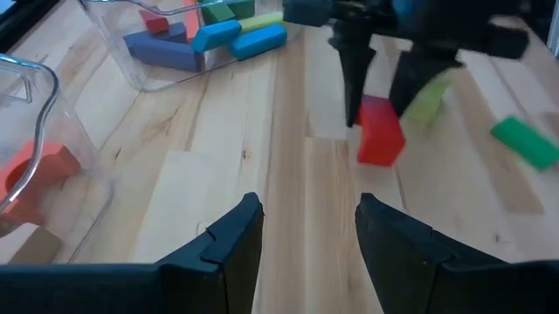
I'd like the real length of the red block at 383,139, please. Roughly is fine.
0.06 meters.
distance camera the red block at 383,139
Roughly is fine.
0.22 meters.
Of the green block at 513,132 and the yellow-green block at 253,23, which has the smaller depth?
The green block.
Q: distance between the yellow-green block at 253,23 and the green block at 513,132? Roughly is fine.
0.33 meters.
